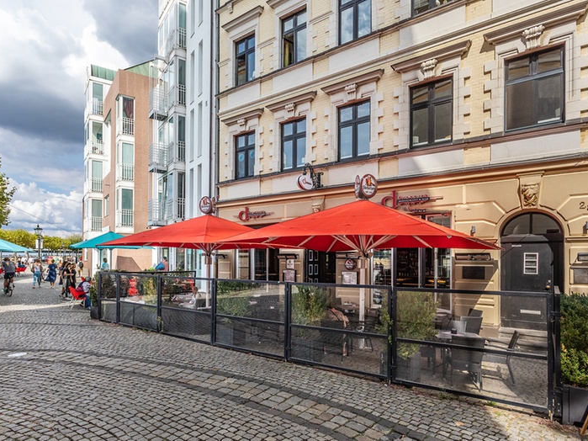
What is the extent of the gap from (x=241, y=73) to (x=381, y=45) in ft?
21.0

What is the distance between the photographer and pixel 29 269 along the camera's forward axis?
55.4 m

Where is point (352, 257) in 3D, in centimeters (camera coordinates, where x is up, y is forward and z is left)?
(-111, 1335, -176)

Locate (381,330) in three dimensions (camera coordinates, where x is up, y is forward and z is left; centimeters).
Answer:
(-156, 632, -124)

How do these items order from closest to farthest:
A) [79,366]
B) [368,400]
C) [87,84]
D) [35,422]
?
1. [35,422]
2. [368,400]
3. [79,366]
4. [87,84]

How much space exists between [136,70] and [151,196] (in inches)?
601

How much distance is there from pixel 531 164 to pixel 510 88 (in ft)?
6.33

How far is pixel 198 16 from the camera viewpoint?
20.5 meters

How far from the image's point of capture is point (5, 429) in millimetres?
4418

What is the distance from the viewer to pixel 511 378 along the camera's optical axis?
17.6ft

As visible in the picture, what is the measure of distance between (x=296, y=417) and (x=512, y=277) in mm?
7413

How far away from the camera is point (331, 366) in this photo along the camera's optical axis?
6.85 meters

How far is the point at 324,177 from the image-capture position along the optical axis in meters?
13.9

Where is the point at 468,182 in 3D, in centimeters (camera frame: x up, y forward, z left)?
(94, 1099, -424)

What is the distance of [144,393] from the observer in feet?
18.6

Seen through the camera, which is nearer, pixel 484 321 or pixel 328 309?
pixel 484 321

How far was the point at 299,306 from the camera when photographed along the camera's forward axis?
723 centimetres

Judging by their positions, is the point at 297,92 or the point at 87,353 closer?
the point at 87,353

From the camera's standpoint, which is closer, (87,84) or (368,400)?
(368,400)

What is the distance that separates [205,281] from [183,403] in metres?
3.93

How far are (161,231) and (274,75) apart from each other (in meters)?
7.59

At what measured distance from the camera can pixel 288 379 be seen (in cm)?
639

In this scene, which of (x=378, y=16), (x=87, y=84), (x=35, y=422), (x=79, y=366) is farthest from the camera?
(x=87, y=84)
